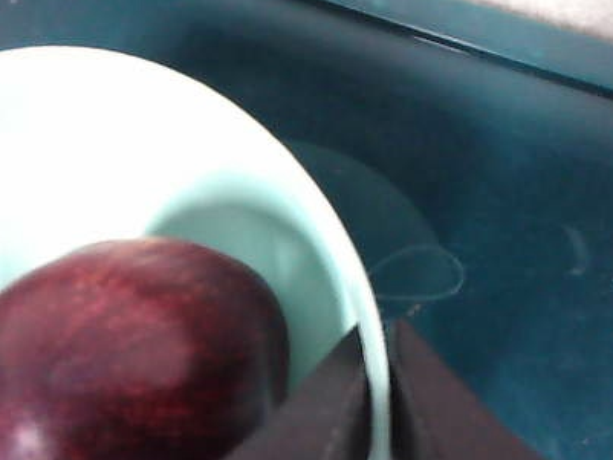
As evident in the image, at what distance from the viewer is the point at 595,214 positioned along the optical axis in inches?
5.80

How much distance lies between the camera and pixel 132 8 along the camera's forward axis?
7.09 inches

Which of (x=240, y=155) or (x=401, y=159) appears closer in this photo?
(x=240, y=155)

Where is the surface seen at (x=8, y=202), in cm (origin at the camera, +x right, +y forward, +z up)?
(-6.1, 15.1, 0.6)

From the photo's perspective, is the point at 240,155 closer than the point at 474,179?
Yes

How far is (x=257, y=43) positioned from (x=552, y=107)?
0.07 m

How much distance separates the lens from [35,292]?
0.12 metres

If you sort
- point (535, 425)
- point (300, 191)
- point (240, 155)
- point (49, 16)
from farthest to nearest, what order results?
point (49, 16), point (535, 425), point (240, 155), point (300, 191)

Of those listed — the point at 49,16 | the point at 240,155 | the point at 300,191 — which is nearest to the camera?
the point at 300,191

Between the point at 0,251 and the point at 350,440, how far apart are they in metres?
0.10

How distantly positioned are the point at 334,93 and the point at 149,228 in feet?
0.17

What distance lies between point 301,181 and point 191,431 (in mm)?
44

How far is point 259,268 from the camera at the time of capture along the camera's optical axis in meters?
0.15

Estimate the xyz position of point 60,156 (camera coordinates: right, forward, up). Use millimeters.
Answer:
(-49, 144, 15)

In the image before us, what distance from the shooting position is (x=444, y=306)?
0.513 ft

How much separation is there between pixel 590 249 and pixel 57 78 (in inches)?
4.44

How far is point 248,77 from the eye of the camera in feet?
0.56

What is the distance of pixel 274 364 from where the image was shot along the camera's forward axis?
0.448 ft

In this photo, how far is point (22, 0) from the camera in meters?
0.19

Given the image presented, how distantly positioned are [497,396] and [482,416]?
0.227ft

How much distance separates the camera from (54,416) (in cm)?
11.0

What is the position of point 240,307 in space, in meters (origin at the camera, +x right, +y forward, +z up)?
(-0.012, 0.130, -0.014)

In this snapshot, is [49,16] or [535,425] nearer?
[535,425]
